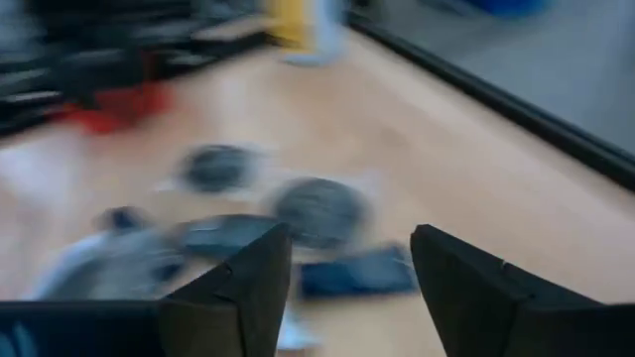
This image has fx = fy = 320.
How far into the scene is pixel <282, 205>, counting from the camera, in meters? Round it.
0.33 meters.
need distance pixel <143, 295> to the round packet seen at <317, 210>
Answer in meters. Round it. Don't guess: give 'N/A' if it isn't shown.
0.17 meters.
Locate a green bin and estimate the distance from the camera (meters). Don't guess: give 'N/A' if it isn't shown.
N/A
